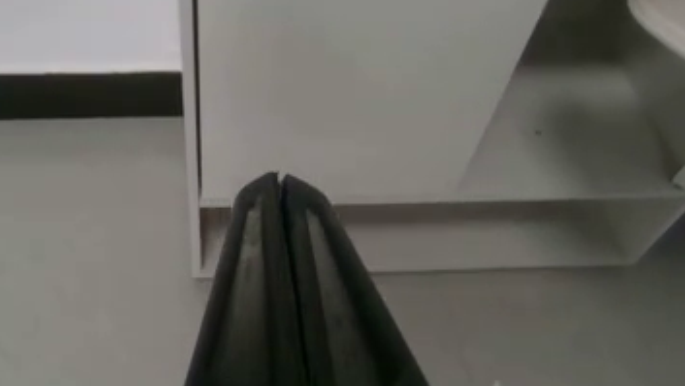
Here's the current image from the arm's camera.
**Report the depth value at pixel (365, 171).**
524 mm, roughly.

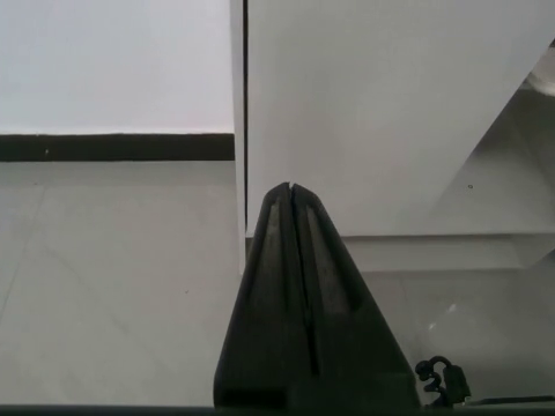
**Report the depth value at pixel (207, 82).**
570 mm, roughly.

